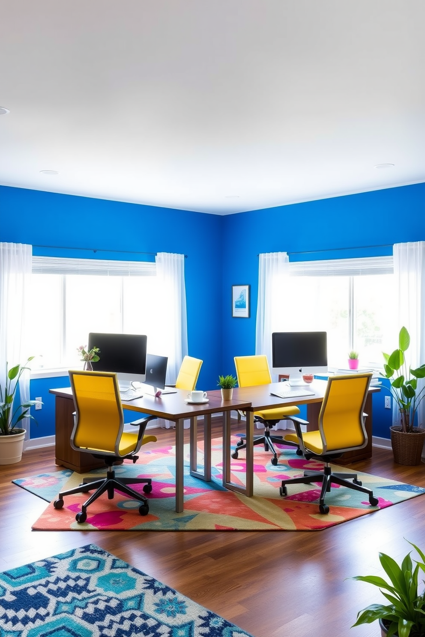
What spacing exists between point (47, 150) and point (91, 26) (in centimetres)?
200

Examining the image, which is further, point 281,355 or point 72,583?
point 281,355

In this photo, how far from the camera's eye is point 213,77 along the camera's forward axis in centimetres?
277

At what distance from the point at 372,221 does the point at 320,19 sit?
3551mm

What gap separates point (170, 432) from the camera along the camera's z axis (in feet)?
20.6

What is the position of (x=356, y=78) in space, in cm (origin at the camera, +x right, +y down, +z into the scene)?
(72, -120, 279)

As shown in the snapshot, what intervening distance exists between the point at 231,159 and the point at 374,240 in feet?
6.31

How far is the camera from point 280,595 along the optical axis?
8.93 feet

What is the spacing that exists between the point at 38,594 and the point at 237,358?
9.95 feet

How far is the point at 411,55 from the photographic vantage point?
2.53m

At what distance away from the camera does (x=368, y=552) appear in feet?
10.4

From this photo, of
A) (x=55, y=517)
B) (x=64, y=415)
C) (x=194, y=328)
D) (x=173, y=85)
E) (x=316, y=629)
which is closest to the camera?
(x=316, y=629)

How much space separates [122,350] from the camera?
4562 mm

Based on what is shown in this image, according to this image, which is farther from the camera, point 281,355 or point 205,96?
point 281,355

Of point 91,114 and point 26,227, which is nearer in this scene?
point 91,114

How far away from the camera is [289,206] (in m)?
6.40

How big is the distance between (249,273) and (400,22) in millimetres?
4736

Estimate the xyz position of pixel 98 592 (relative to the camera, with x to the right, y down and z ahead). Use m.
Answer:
(-0.55, 1.33, 2.72)

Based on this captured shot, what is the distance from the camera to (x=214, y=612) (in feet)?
8.36

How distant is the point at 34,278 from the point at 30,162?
4.92 ft

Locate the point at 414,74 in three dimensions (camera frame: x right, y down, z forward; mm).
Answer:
(994, -1198, 2750)

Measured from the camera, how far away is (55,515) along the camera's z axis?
3.71 meters

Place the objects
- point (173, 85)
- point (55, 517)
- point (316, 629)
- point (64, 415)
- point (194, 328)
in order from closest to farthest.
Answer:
1. point (316, 629)
2. point (173, 85)
3. point (55, 517)
4. point (64, 415)
5. point (194, 328)
